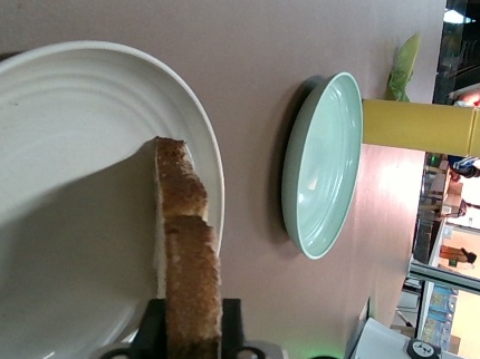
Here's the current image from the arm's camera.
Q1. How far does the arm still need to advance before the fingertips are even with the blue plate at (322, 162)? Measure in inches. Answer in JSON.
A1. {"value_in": 13.6}

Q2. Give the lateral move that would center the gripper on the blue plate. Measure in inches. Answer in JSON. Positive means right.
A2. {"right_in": 4.9}

